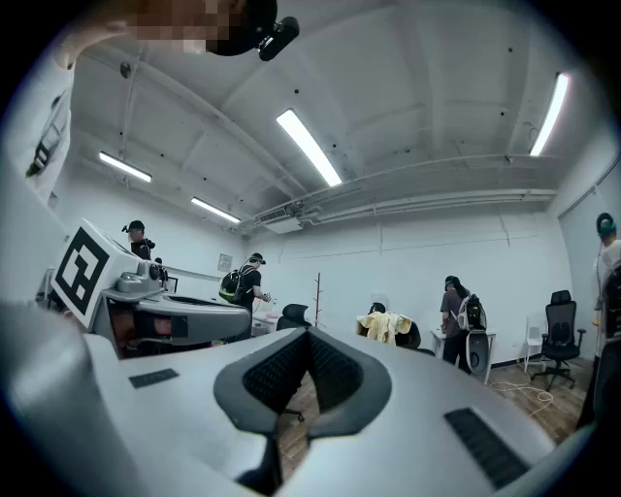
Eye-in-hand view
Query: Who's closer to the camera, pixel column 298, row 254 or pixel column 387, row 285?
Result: pixel column 387, row 285
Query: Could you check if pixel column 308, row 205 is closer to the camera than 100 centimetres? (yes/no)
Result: no
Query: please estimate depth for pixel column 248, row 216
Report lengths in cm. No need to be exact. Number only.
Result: 361
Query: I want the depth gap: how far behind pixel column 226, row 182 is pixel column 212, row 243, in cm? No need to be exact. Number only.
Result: 101
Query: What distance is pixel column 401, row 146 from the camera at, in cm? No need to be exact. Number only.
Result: 204
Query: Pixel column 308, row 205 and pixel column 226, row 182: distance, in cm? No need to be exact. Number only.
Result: 189
